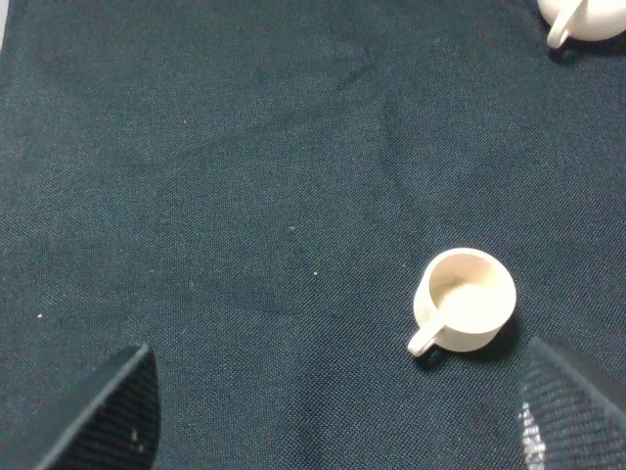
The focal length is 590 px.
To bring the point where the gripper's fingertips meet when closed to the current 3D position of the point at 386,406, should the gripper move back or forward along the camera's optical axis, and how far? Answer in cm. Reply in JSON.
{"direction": "forward", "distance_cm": 21.7}

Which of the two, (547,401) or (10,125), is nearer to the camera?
(547,401)

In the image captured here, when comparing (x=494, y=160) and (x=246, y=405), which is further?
(x=494, y=160)

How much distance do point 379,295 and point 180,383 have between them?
0.132 meters

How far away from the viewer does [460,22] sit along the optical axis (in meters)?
0.520

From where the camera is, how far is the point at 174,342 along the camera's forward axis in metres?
0.355

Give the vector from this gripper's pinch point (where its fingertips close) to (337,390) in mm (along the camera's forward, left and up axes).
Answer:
(220, -8, -57)

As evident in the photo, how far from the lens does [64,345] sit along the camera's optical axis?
0.351 meters

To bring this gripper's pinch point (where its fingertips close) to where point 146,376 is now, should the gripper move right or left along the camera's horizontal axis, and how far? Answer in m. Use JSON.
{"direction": "left", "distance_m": 0.036}

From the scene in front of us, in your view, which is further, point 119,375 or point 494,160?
point 494,160

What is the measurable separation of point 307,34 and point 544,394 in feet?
1.449

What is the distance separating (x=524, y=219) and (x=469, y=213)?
3.8 cm

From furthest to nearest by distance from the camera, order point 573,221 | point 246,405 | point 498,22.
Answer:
point 498,22 → point 573,221 → point 246,405

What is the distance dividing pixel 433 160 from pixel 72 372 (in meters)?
0.279

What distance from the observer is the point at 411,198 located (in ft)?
1.375

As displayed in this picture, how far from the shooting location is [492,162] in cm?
43.9

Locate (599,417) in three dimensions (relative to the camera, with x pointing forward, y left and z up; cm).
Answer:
(9.3, -4.4, -2.8)

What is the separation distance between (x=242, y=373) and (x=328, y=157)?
172 mm

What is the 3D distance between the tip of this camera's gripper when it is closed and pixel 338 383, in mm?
229

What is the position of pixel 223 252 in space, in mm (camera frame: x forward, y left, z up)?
(389, 62, -9)

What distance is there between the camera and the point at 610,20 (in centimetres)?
48.2

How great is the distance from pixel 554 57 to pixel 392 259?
24.7cm

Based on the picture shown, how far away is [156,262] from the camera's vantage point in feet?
1.254

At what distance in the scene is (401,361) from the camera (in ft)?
1.164

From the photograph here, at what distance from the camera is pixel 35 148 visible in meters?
0.426

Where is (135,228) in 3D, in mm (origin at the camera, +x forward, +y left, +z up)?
(395, 121, 7)

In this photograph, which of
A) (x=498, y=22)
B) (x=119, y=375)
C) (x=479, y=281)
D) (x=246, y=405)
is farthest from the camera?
(x=498, y=22)
